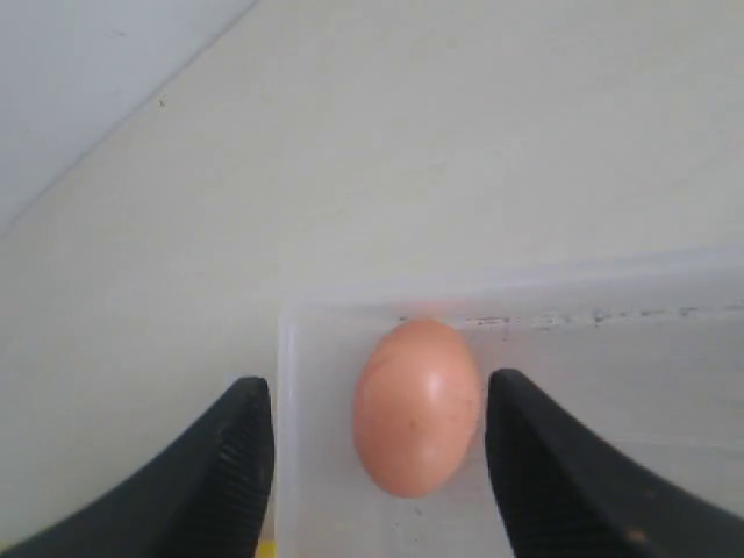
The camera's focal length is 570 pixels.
fingertips → the egg: 5.6 centimetres.
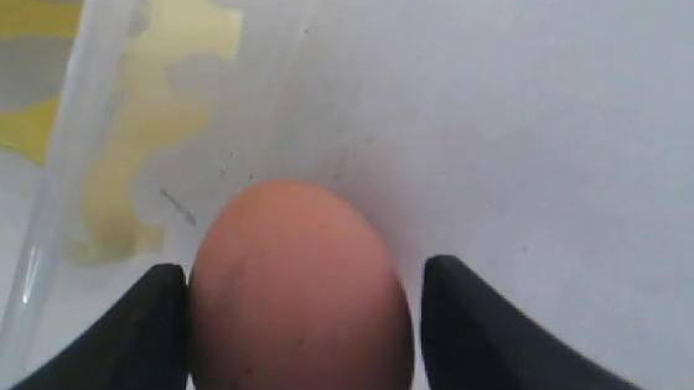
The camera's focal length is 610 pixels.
fingertips → the egg located at (300, 315): 2.1 centimetres.
